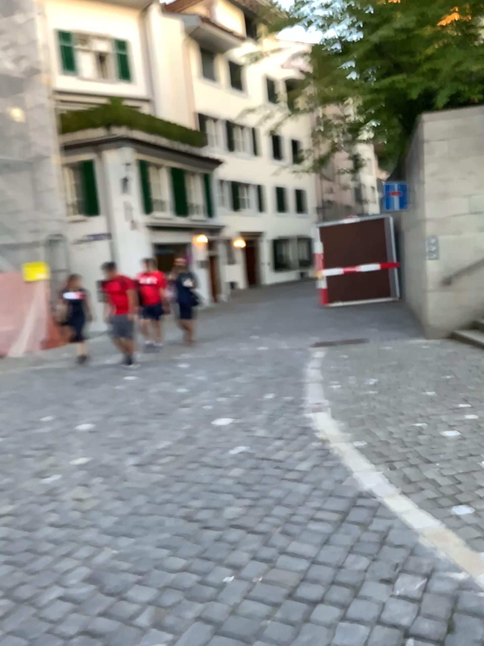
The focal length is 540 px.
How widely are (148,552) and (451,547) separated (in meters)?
1.46

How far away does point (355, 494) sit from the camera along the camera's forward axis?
3.18 m

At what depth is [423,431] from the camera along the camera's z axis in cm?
407

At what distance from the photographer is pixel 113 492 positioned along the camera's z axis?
349cm

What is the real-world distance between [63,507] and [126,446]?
1.13 m

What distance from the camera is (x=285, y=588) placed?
2295 mm

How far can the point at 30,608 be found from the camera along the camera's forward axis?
2.31 metres

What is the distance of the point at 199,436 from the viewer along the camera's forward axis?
457 cm

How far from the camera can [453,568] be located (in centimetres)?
238

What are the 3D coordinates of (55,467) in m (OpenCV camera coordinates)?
(-1.39, 1.13, 4.04)

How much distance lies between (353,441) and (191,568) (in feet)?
6.31

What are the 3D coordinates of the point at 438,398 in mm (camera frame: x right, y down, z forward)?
(1757, 735, 4801)

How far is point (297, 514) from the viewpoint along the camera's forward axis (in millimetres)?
2973

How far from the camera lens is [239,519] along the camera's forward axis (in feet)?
9.69

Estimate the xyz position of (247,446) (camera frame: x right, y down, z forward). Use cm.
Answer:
(5, 102, 420)
